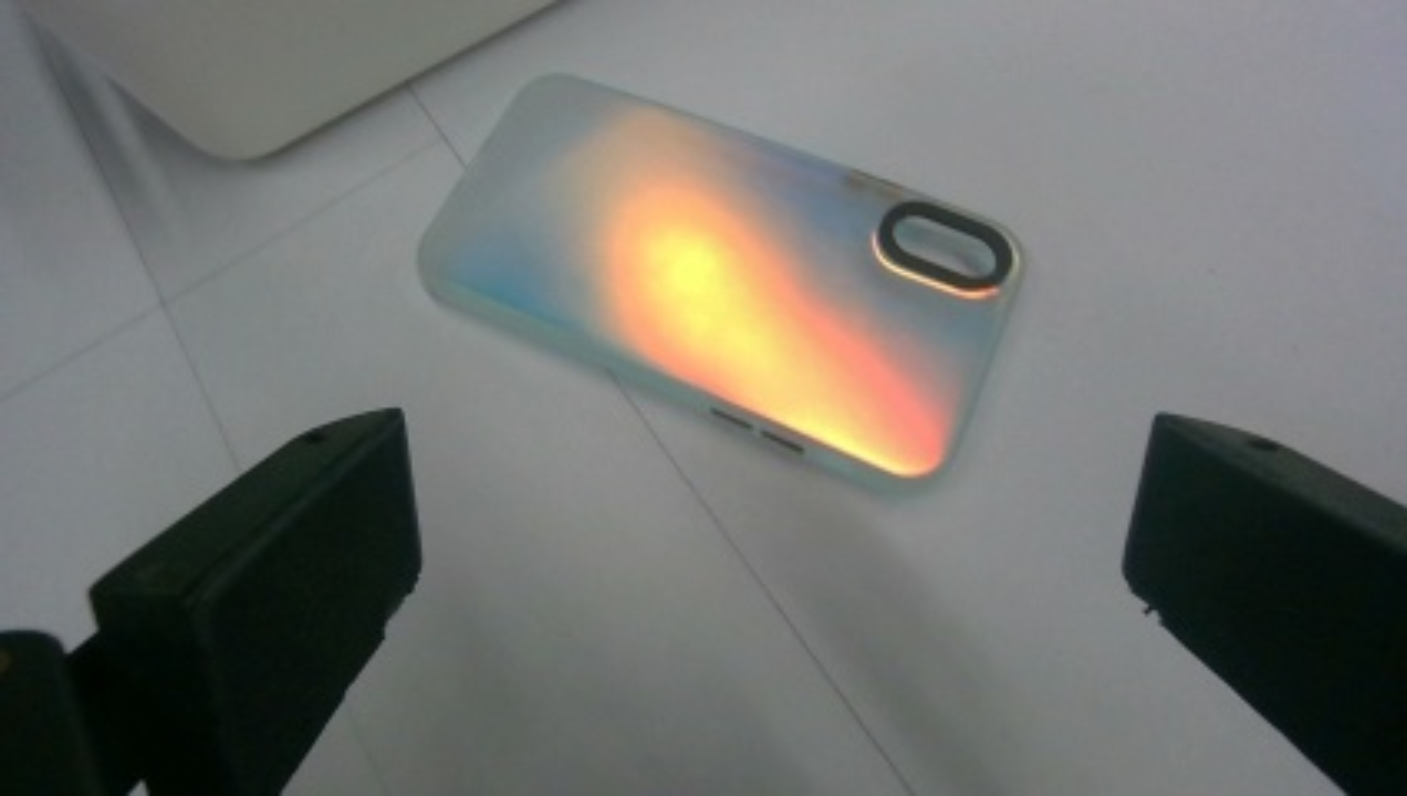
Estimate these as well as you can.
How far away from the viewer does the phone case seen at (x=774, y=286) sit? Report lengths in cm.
18.1 centimeters

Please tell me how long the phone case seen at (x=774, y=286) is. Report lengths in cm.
14.7 centimeters

